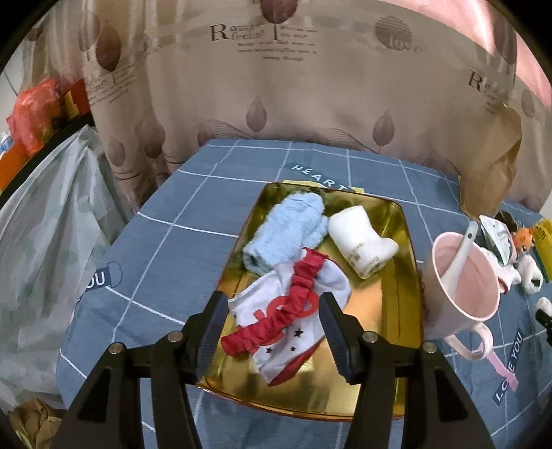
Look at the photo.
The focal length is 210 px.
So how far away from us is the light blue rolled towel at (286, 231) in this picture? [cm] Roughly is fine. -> 22
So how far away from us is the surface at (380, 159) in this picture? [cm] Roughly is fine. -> 39
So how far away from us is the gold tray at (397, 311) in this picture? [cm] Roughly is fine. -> 19
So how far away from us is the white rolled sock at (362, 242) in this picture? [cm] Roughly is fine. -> 21
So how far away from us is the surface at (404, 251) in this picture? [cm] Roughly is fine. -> 20
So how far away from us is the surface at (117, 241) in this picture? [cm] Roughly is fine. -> 25
